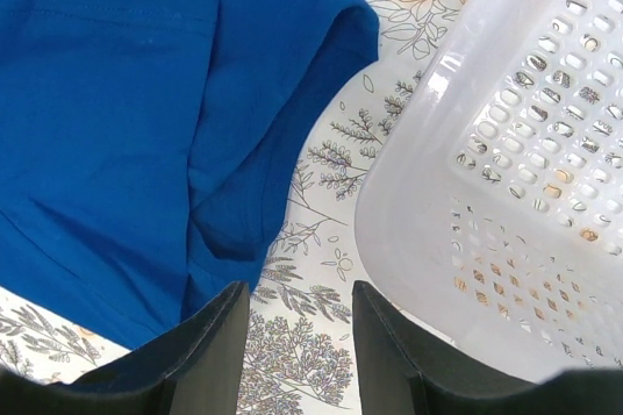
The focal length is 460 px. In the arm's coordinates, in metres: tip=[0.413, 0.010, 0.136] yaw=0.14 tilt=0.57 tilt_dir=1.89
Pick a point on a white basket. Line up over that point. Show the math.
White basket: pixel (516, 216)
Where the gripper would land: (326, 200)
Error right in the picture ≈ 0.105 m
Error up in the picture ≈ -0.004 m
Picture right, in the arm's axes = (cos(yaw), sin(yaw)) = (cos(0.14), sin(0.14)) = (0.990, 0.140)
Picture up, in the arm's axes = (-sin(yaw), cos(yaw)) = (-0.140, 0.990)
Move = error right * picture right + error up * picture up = 0.105 * (0.990, 0.140) + (-0.004) * (-0.140, 0.990) = (0.105, 0.011) m
Target = tip + move = (0.413, 0.010) + (0.105, 0.011) = (0.518, 0.021) m
Length of the move = sqrt(0.105^2 + 0.011^2) = 0.106 m
Lined up to begin with (within 0.02 m)? 0.106 >= 0.02, so no
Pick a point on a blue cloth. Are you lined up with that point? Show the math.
Blue cloth: pixel (129, 99)
Where the gripper would land: (326, 200)
Error right in the picture ≈ -0.106 m
Error up in the picture ≈ 0.056 m
Picture right, in the arm's axes = (cos(yaw), sin(yaw)) = (cos(0.14), sin(0.14)) = (0.990, 0.140)
Picture up, in the arm's axes = (-sin(yaw), cos(yaw)) = (-0.140, 0.990)
Move = error right * picture right + error up * picture up = -0.106 * (0.990, 0.140) + 0.056 * (-0.140, 0.990) = (-0.113, 0.041) m
Target = tip + move = (0.413, 0.010) + (-0.113, 0.041) = (0.300, 0.051) m
Length of the move = sqrt((-0.113)^2 + 0.041^2) = 0.120 m
Lined up (within 0.02 m)? 0.120 >= 0.02, so no
